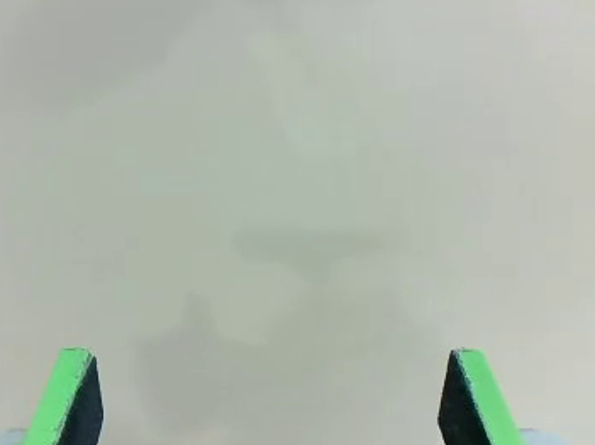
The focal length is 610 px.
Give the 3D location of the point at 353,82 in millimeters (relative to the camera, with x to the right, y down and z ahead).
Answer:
(31, -76, 326)

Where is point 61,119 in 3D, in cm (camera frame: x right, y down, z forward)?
(-10.9, -4.8, 26.8)

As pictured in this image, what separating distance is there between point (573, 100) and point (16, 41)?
35.7cm

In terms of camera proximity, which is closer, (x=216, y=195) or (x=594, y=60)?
(x=216, y=195)

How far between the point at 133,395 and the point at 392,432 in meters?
0.161

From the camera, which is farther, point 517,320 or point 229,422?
point 517,320

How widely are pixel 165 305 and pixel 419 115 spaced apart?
177 millimetres

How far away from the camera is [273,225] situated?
0.315 meters

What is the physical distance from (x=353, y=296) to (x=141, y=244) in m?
0.121

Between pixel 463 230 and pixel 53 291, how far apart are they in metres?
0.237

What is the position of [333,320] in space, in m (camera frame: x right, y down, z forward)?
(0.020, 0.054, 0.334)

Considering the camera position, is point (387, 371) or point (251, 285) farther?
point (387, 371)

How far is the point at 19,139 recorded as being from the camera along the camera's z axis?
260 mm

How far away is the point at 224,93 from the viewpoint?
298mm

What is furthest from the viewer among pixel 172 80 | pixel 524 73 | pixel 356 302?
pixel 524 73

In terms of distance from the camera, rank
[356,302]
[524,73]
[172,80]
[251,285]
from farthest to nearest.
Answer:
[524,73] > [356,302] > [251,285] > [172,80]

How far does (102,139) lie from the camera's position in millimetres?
276

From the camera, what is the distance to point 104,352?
285 millimetres

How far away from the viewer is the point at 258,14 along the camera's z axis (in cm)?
30.2

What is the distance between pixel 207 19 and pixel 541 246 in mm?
263

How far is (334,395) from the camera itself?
340 mm

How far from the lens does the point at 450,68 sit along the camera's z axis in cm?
35.2

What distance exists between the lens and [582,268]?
416 mm
